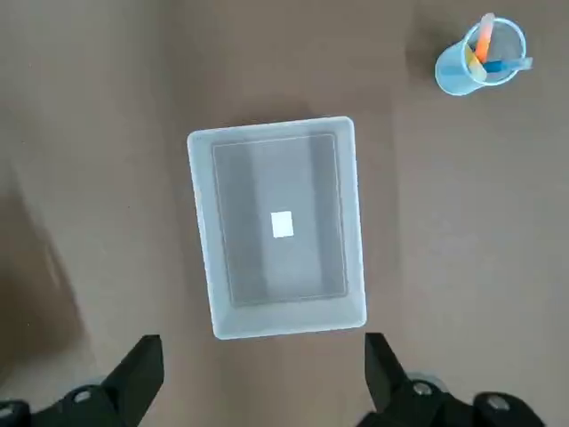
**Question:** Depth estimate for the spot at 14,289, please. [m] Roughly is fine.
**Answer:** Approximately 0.64 m

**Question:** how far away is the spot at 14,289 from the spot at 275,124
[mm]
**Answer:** Approximately 574 mm

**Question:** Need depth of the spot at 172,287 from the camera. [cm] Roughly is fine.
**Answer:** Approximately 63 cm

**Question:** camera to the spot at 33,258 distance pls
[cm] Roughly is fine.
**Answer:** Approximately 63 cm

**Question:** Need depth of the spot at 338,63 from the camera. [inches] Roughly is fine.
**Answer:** Approximately 23 in

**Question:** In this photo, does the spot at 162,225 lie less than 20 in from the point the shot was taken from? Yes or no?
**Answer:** No

